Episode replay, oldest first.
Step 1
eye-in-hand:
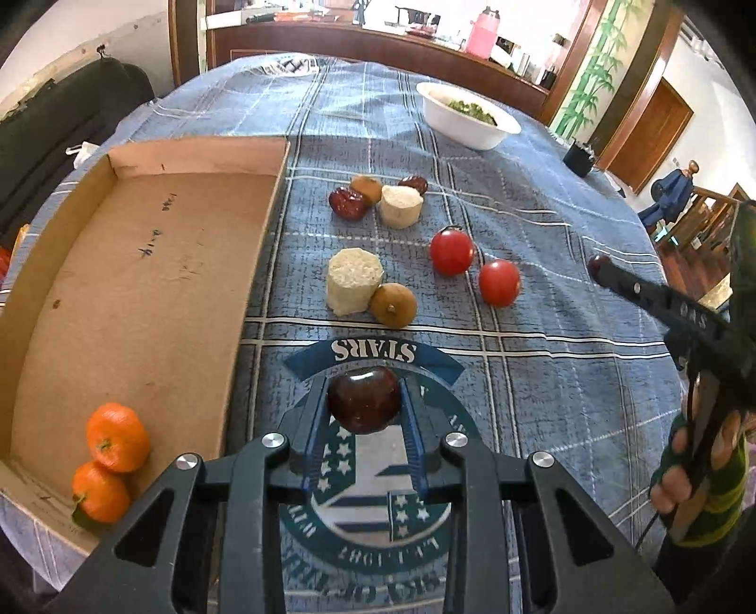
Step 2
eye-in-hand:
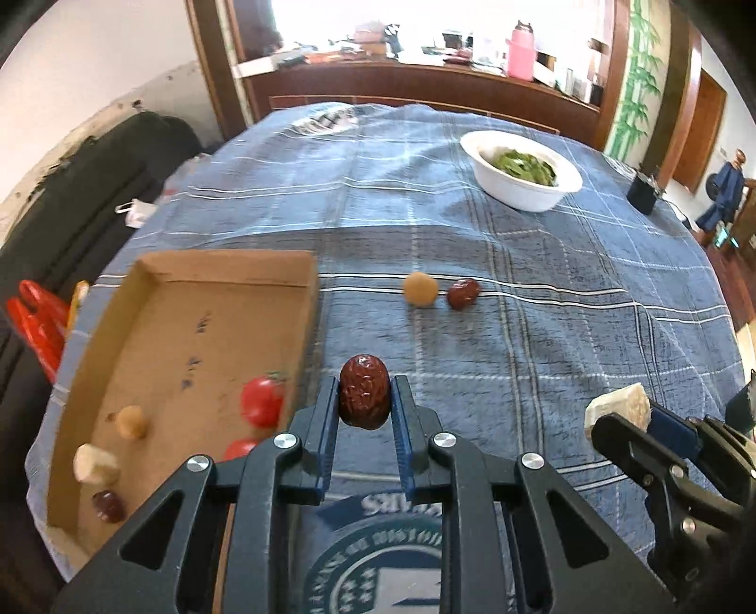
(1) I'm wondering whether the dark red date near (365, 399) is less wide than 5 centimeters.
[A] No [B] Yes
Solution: [B] Yes
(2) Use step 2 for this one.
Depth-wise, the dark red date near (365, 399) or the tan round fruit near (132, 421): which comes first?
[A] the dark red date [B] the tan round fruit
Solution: [A] the dark red date
